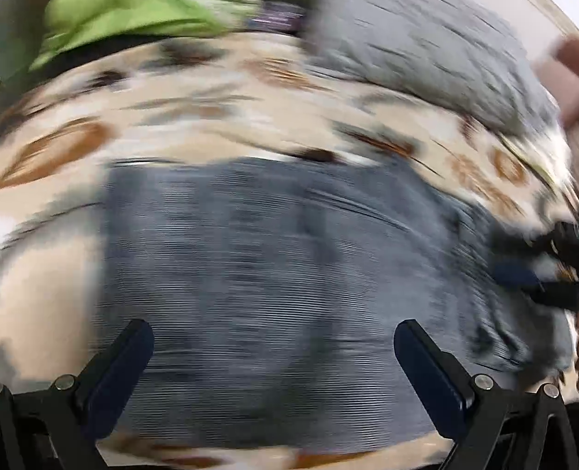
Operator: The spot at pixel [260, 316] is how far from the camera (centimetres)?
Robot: About 16.0 cm
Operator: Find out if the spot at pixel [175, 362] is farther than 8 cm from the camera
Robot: Yes
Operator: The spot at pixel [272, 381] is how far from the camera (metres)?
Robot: About 0.143 m
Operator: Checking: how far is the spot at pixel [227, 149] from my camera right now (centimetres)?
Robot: About 26.5 cm
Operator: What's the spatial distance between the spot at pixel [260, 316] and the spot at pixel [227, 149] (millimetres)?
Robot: About 174 mm
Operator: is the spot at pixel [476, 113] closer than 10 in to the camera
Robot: No
